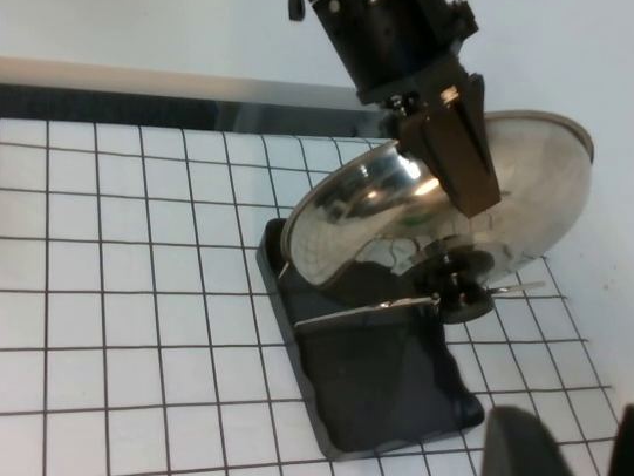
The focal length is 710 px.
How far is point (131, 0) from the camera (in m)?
0.736
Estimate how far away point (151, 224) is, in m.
0.624
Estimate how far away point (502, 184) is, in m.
0.414
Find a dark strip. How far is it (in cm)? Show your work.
Position in the image: (100, 97)
Edges: (153, 125), (155, 95)
Size in the image = √((155 − 153)² + (125 − 95)²) = 30 px
True size ≈ 3.0 cm
Distance from the camera = focal length × true size / size in the image = 710 × 3.0 / 30 = 71.0 cm
